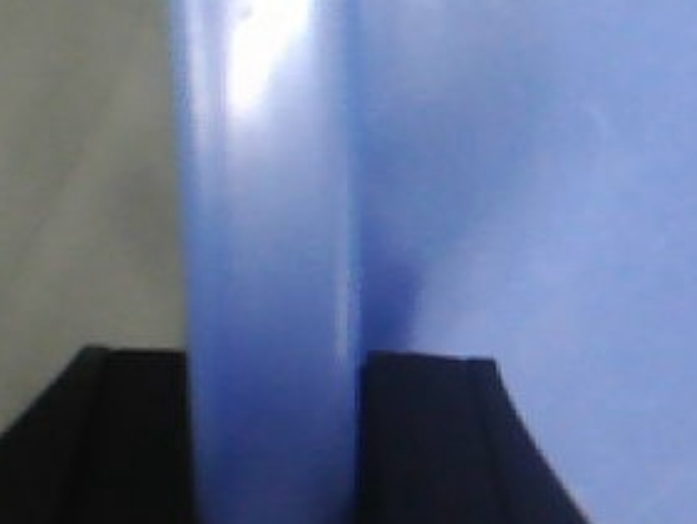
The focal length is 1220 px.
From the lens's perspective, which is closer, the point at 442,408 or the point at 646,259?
the point at 442,408

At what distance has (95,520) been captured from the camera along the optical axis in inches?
3.44

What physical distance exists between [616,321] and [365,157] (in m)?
0.035

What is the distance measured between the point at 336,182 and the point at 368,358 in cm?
2.0

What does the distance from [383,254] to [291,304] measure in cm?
5.0

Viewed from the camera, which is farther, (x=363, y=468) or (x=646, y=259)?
(x=646, y=259)

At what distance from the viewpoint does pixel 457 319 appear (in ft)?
0.468

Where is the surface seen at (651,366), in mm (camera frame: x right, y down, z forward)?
(36, 12, 151)

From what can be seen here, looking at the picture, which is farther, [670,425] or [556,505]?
[670,425]

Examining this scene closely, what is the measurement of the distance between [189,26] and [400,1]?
40 millimetres

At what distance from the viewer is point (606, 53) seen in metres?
0.131

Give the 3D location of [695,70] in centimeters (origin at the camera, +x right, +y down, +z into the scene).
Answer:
(3.7, -2.1, 13.4)

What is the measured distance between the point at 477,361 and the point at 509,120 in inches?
1.30

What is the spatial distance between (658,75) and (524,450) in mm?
53

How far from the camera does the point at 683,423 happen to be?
0.518ft

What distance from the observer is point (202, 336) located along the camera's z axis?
0.096 metres

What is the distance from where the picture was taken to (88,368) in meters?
0.105

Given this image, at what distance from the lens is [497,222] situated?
13.8cm

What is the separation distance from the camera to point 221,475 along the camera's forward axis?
9.5cm

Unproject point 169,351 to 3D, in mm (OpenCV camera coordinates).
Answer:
(-16, 8, 108)

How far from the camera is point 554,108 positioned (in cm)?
13.2
